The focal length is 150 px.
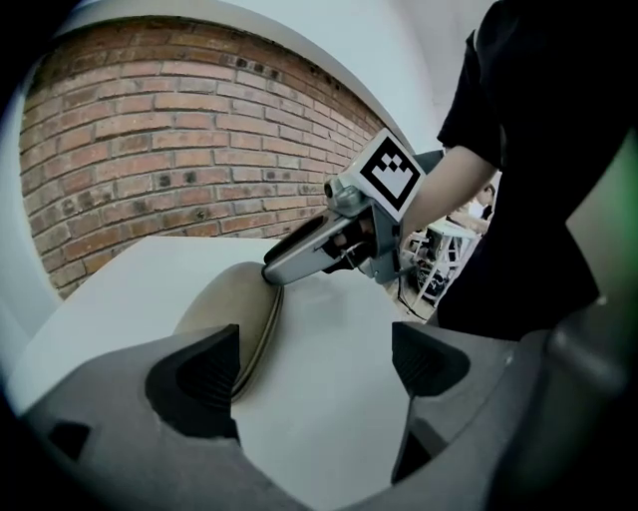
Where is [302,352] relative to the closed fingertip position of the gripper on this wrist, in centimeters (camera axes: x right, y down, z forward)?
(-2.4, 4.6, 2.5)

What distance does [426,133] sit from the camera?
59.41 inches

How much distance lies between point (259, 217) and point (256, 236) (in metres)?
0.08

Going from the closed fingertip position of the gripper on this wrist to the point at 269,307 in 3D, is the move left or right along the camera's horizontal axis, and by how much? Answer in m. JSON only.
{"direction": "left", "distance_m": 0.055}

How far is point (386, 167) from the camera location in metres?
0.12

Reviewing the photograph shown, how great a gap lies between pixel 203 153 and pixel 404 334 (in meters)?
0.60

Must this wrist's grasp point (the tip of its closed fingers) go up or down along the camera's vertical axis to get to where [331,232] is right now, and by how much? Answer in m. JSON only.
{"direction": "up", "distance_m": 0.073}

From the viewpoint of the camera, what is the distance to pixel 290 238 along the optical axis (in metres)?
0.20

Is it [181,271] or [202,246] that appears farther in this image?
[202,246]

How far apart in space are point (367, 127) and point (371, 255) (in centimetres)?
117.6

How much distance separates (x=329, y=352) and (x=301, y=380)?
0.130 ft

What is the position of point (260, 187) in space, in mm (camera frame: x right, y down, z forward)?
(-226, -259, 535)

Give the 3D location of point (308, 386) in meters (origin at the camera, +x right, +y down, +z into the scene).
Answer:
(-0.009, 0.115, 0.105)

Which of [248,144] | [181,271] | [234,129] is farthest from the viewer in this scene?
[248,144]

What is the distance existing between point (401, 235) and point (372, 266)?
1.98 inches

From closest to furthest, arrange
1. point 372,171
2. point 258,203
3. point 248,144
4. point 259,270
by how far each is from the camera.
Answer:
1. point 372,171
2. point 259,270
3. point 248,144
4. point 258,203

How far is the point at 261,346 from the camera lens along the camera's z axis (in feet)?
0.35

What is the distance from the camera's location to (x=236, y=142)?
0.40 metres

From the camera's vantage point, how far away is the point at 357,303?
0.672ft

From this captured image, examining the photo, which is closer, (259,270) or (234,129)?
(259,270)

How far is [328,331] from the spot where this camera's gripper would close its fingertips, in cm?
6.2

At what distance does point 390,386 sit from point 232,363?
0.453ft

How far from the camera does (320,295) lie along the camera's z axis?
213 mm

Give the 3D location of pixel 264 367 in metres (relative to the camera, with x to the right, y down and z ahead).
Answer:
(-0.050, 0.105, 0.115)

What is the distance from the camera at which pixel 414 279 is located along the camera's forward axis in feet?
4.93

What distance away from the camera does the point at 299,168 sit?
2.055 feet

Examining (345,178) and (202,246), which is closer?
(345,178)
